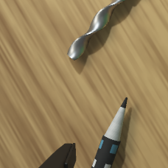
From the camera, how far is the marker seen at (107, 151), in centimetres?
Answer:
Roughly 23.9 centimetres.
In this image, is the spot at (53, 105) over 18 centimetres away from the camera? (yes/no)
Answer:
yes
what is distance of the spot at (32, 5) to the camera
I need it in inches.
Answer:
The depth is 10.7 inches.
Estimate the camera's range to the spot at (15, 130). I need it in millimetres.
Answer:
Estimated at 269 millimetres.
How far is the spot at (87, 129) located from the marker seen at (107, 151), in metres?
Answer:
Approximately 0.025 metres.
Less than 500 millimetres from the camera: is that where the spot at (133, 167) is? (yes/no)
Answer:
yes
